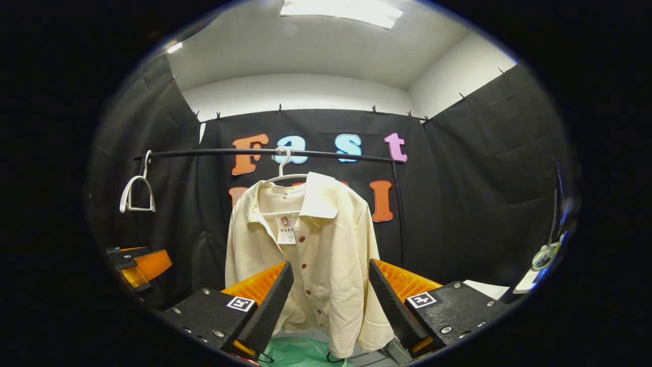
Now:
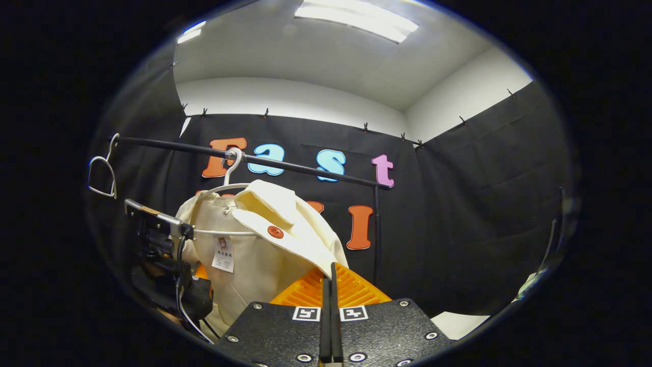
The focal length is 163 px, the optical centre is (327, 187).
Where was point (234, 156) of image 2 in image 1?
[284, 152]
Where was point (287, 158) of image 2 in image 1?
[308, 147]
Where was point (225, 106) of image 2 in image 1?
[235, 106]
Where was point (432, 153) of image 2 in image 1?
[438, 127]
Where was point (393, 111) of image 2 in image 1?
[397, 91]
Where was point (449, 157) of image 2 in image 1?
[454, 130]
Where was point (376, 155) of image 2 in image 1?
[387, 134]
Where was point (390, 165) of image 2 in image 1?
[401, 141]
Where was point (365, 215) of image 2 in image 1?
[385, 189]
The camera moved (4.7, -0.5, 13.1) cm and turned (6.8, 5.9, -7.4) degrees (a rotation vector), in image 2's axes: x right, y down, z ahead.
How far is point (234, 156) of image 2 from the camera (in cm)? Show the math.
In image 1: (284, 152)
Lens distortion: too large to triangulate
Depth by eye ≈ 32.5 cm
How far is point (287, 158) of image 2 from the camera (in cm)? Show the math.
In image 1: (308, 147)
Lens distortion: too large to triangulate
Depth by eye ≈ 104.6 cm
